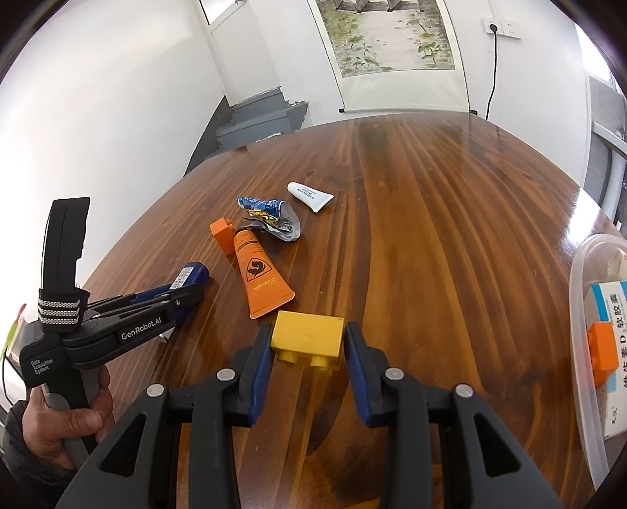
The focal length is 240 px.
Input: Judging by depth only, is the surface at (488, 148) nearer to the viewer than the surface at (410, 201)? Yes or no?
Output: no
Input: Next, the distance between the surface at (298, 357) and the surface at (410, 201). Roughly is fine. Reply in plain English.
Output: Approximately 21 cm.
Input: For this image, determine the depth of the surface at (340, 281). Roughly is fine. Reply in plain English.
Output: 19 cm or so.
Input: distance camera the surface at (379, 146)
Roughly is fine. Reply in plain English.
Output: Roughly 39 cm from the viewpoint.
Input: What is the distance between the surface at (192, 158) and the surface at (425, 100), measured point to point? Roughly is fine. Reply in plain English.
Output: Straight line: 177 cm.
